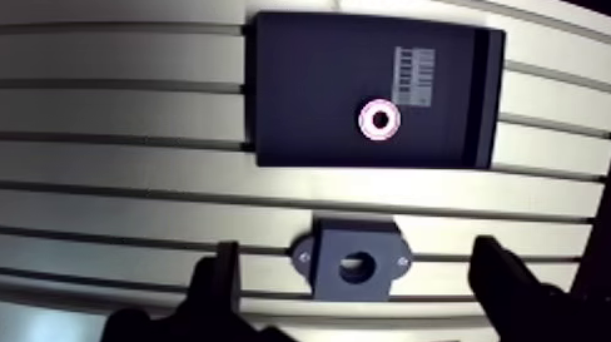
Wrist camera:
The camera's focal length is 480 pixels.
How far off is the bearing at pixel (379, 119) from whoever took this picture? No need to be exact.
Roughly 41 cm.
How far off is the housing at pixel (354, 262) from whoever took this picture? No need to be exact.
Roughly 46 cm.
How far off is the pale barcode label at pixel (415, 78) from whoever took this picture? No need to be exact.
Roughly 40 cm.
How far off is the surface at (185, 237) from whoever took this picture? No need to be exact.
Roughly 44 cm.
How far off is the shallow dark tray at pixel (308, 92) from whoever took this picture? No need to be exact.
Roughly 40 cm.
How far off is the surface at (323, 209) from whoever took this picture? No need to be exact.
Roughly 44 cm.
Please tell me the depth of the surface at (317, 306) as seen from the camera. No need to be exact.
Roughly 48 cm.
